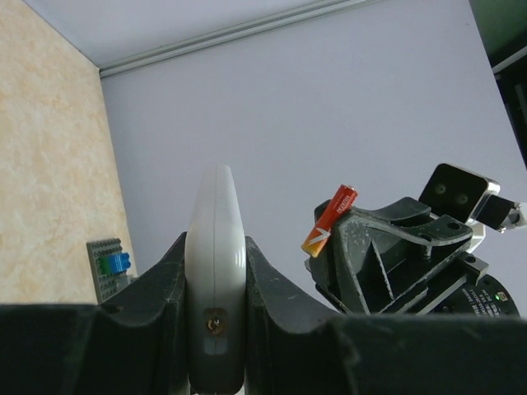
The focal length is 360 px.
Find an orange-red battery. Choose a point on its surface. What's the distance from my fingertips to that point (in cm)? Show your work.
Where the fingertips would meet: at (215, 243), depth ≈ 14.9 cm
Orange-red battery: at (344, 197), depth ≈ 19.2 cm
Ahead = object depth - fingertip depth = 19.2 - 14.9 = 4.3 cm
Right of the fingertips ≈ 7.0 cm
Down from the fingertips ≈ -1.9 cm
Distance = √(ahead² + right² + down²) = √(4.3² + 7.0² + (-1.9)²) = 8.4 cm
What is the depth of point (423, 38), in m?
0.85
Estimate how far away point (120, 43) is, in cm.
86.5
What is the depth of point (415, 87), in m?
0.85
